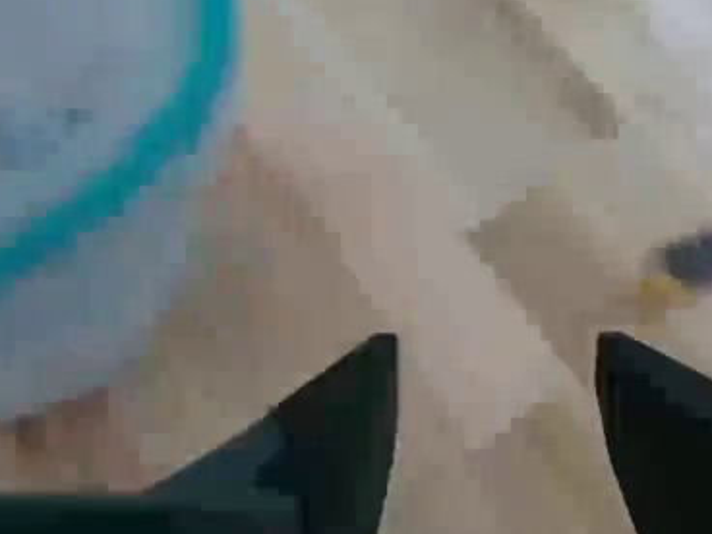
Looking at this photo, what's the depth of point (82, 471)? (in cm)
Roughly 15.1 centimetres
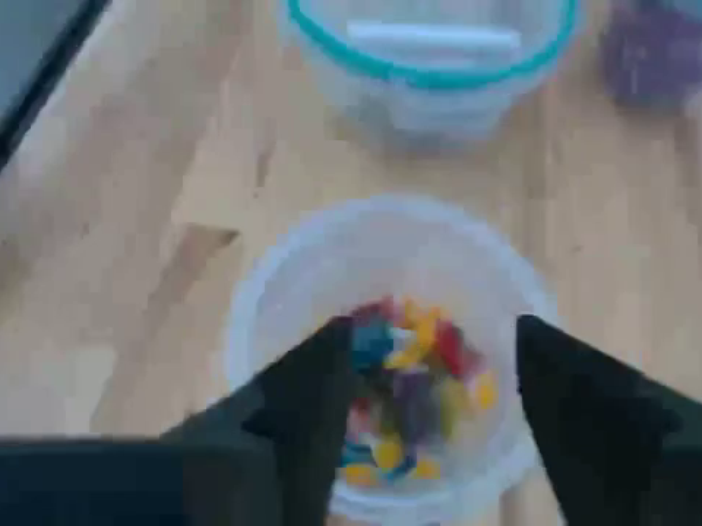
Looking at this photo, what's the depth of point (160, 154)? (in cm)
Roughly 29.1 centimetres
